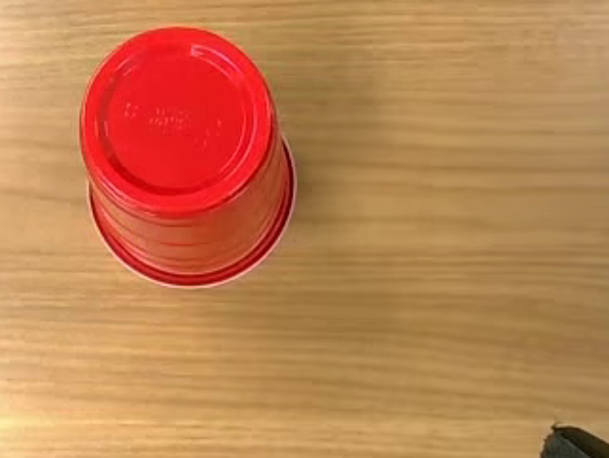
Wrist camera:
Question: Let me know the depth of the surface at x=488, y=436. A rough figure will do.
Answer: roughly 339mm

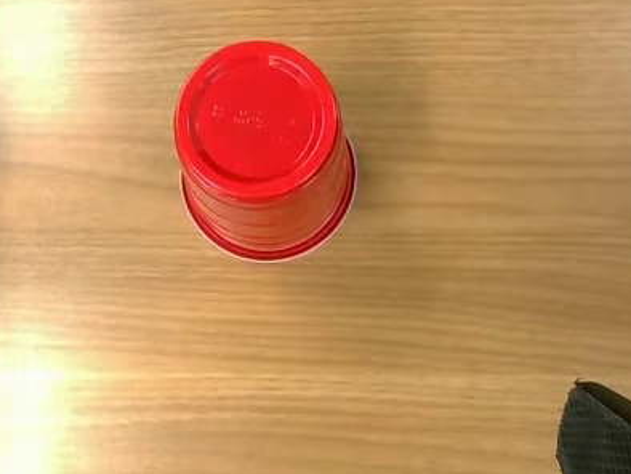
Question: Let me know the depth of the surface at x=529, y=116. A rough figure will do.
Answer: roughly 348mm

